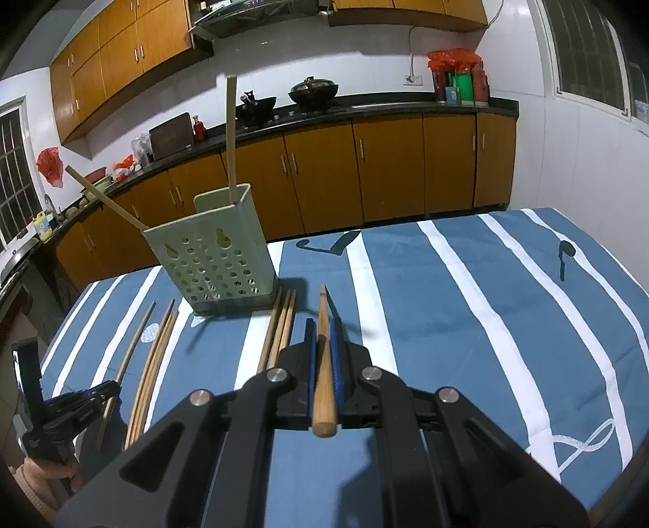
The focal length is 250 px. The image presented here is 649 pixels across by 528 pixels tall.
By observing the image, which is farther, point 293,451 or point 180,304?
point 180,304

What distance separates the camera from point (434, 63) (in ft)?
4.194

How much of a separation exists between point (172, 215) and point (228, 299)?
5.010ft

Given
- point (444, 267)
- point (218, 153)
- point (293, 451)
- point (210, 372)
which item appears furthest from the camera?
point (218, 153)

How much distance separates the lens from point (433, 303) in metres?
0.272

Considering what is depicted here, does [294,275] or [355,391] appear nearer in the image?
[355,391]

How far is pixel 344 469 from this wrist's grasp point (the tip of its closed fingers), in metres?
0.128

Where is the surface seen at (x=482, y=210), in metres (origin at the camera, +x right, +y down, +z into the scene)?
(1.198, -0.407, 1.567)

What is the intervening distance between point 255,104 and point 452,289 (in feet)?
4.912

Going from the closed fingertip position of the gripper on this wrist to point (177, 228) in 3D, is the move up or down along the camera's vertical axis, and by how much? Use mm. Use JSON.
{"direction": "up", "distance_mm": 75}

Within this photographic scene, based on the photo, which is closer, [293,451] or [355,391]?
[355,391]

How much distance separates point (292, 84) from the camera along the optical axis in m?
1.493

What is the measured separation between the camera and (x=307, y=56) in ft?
4.467

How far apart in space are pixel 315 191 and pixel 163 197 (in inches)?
40.36

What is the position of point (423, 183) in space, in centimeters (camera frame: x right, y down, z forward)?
(63.7, -51.1, 142.7)

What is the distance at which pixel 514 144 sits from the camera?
1211mm

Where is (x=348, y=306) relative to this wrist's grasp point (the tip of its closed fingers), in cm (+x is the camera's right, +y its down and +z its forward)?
(2.9, 1.3, 16.5)

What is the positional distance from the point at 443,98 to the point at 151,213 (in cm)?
232.1

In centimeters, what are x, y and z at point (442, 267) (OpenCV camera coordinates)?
(16.7, 0.4, 31.9)

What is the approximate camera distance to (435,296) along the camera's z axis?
0.280m

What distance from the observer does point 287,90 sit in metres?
1.522

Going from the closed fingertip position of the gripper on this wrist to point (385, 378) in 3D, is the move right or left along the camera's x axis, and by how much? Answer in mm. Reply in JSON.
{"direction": "right", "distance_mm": 19}

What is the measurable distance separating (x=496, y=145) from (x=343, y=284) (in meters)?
1.671

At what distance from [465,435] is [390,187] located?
5.068 ft

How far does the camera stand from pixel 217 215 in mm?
224

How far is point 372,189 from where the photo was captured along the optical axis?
145.2 cm

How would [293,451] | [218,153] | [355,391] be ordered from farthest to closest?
[218,153] → [293,451] → [355,391]
